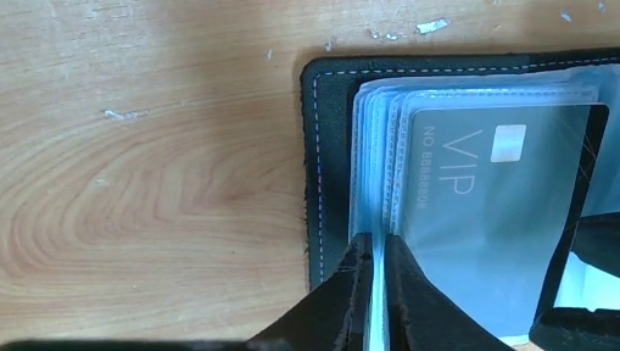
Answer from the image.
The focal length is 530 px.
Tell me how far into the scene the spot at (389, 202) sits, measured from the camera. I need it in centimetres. 13.9
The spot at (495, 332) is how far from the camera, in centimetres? 16.1
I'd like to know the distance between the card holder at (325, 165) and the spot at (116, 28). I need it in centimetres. 5.8
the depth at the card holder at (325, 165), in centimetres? 14.1
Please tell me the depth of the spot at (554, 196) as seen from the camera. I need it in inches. 5.5
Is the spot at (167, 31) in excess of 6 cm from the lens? yes
